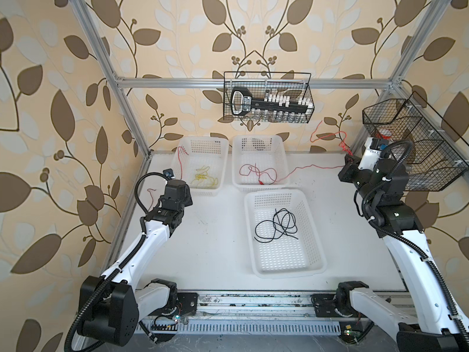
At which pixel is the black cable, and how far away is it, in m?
(283, 223), 0.933 m
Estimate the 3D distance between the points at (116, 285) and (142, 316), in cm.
15.8
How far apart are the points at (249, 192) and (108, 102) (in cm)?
72.1
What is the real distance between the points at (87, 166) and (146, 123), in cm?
42.2
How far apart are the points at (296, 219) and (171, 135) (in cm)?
77.2
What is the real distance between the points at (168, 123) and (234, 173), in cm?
43.5
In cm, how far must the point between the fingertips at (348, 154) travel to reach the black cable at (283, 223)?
40.1
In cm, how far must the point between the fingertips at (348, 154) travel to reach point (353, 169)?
10.6
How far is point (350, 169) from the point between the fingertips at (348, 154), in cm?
10.8
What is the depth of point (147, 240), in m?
0.51
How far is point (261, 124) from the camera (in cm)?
111.4
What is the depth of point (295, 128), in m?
1.13
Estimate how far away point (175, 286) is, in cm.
68.6
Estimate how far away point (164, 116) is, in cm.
108.8
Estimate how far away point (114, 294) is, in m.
0.40
